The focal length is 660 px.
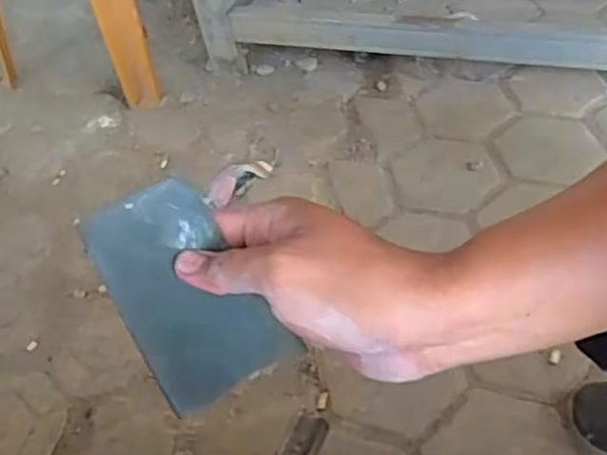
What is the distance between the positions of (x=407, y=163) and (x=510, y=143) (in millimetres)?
200

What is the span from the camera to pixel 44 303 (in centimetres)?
113.0

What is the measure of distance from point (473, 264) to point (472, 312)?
0.03m

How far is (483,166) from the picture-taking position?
118.2 cm

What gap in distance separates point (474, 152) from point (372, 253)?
3.085 ft

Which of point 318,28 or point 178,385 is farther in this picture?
point 318,28

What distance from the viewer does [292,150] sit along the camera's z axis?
130.8 centimetres

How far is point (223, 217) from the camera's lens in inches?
15.53

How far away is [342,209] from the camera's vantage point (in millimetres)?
1176

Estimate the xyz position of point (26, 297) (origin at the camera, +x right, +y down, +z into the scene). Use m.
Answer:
(-0.461, 0.112, 1.139)

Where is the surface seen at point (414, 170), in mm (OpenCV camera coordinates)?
(207, -107, 1204)

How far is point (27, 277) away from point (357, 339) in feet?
3.19

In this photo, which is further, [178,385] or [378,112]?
[378,112]

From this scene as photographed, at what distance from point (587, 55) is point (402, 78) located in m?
0.40

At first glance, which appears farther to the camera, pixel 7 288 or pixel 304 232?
pixel 7 288

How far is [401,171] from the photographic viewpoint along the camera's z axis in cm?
121.0

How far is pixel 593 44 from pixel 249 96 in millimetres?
712

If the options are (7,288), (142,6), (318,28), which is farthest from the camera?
(142,6)

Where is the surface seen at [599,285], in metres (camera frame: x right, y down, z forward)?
(0.148, 0.028, 0.326)

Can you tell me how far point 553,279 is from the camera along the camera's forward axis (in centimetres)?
32.5

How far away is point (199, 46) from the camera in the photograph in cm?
159.7

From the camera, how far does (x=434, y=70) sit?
137.6cm

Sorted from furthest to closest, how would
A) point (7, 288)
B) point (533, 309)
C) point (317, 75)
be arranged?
1. point (317, 75)
2. point (7, 288)
3. point (533, 309)
